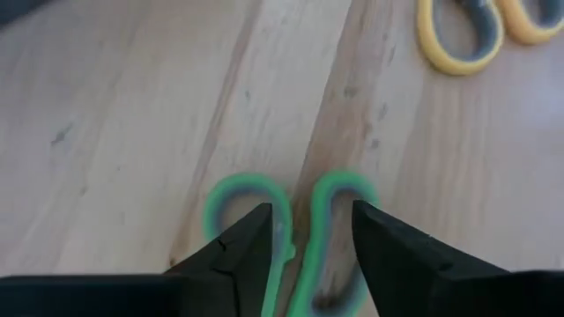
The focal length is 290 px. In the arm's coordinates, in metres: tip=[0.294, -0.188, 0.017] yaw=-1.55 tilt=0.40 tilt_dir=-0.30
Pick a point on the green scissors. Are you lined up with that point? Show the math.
Green scissors: at (245, 183)
Spot straight below the gripper: (298, 204)
Offset right in the image ~ -0.025 m
Offset up in the image ~ 0.010 m
Image right, in the arm's axes = (cos(yaw), sin(yaw)) = (cos(-1.55), sin(-1.55)) = (0.021, -1.000)
Image up, in the arm's axes = (-sin(yaw), cos(yaw)) = (1.000, 0.021)
Move = offset right * image right + offset up * image up = -0.025 * (0.021, -1.000) + 0.010 * (1.000, 0.021) = (0.009, 0.025) m
New position = tip + move = (0.294, -0.188) + (0.009, 0.025) = (0.303, -0.163) m
Length of the move = sqrt(0.009**2 + 0.025**2) = 0.027 m
Lined up (within 0.02 m)? 0.027 >= 0.02, so no
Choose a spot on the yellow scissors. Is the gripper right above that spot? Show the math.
Yellow scissors: at (531, 32)
Spot straight below the gripper: (298, 204)
Offset right in the image ~ 0.117 m
Offset up in the image ~ 0.085 m
Image right, in the arm's axes = (cos(yaw), sin(yaw)) = (cos(-1.55), sin(-1.55)) = (0.021, -1.000)
Image up, in the arm's axes = (-sin(yaw), cos(yaw)) = (1.000, 0.021)
Move = offset right * image right + offset up * image up = 0.117 * (0.021, -1.000) + 0.085 * (1.000, 0.021) = (0.087, -0.115) m
New position = tip + move = (0.294, -0.188) + (0.087, -0.115) = (0.381, -0.303) m
Length of the move = sqrt(0.087**2 + (-0.115)**2) = 0.144 m
Lined up (within 0.02 m)? 0.144 >= 0.02, so no
